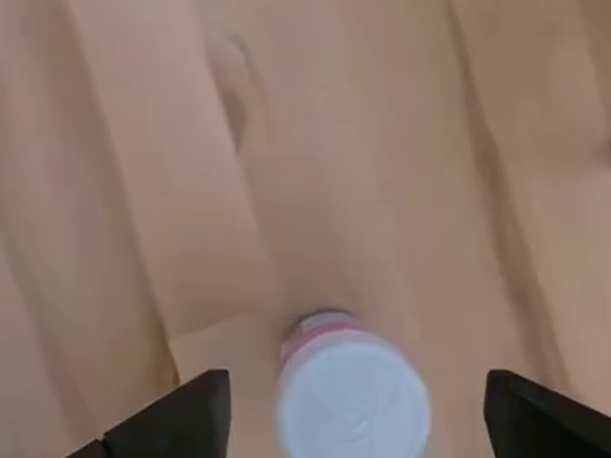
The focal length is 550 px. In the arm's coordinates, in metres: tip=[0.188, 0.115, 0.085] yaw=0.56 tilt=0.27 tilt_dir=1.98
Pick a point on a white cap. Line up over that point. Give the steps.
White cap: pixel (355, 416)
Going straight down, the gripper lands at: (350, 363)
Error right in the picture ≈ 0.001 m
Error up in the picture ≈ -0.014 m
Picture right, in the arm's axes = (cos(yaw), sin(yaw)) = (cos(0.56), sin(0.56)) = (0.847, 0.531)
Picture up, in the arm's axes = (-sin(yaw), cos(yaw)) = (-0.531, 0.847)
Move = error right * picture right + error up * picture up = 0.001 * (0.847, 0.531) + (-0.014) * (-0.531, 0.847) = (0.008, -0.011) m
New position = tip + move = (0.188, 0.115) + (0.008, -0.011) = (0.196, 0.104) m
Distance to move = sqrt(0.008^2 + (-0.011)^2) = 0.014 m
Lined up before the move (within 0.02 m)? 0.014 < 0.02, so yes
